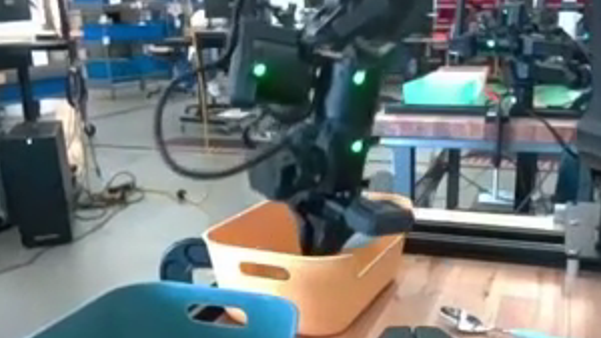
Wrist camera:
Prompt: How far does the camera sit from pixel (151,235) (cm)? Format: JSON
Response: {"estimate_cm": 353.4}

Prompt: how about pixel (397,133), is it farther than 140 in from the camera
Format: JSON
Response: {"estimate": false}

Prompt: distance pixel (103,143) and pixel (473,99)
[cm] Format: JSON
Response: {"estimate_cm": 413.5}

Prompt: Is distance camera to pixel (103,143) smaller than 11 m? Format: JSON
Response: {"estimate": true}

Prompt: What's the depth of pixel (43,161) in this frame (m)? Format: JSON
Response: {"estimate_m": 3.472}

